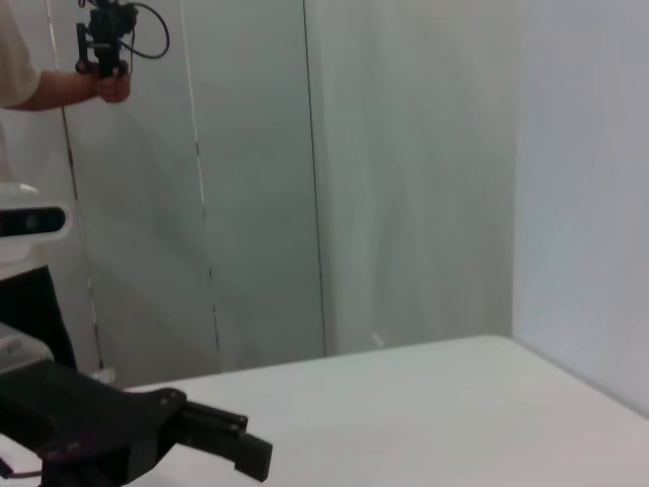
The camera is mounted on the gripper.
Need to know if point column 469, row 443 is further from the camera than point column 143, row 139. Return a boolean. False
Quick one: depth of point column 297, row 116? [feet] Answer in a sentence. Seen from the camera, point column 297, row 116 lies at a depth of 6.9 feet.
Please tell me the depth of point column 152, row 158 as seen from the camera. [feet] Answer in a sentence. The distance between the lens and point column 152, row 158 is 6.5 feet.
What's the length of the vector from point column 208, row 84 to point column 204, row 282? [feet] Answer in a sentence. The distance from point column 208, row 84 to point column 204, row 282 is 2.2 feet.
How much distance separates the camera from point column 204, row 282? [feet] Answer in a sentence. The picture puts point column 204, row 282 at a depth of 6.9 feet.
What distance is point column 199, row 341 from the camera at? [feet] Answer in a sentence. The range from the camera to point column 199, row 341 is 7.0 feet.
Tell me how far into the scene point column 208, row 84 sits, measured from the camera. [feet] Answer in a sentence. The camera's distance to point column 208, row 84 comes out to 6.6 feet.
